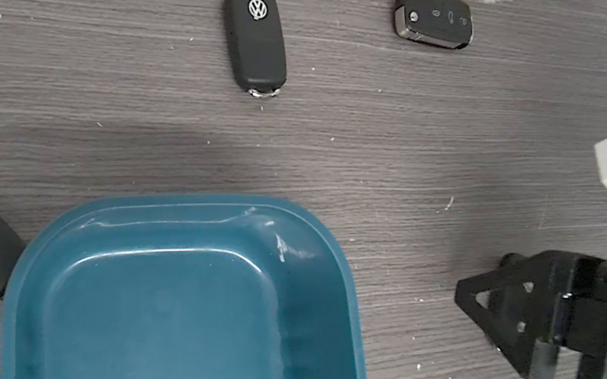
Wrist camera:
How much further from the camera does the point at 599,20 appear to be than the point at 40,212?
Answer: 30.1 cm.
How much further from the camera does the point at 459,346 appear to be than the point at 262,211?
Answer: 12.8 cm.
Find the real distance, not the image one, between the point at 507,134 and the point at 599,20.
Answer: 18.1 cm.
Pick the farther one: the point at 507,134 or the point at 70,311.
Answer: The point at 507,134.
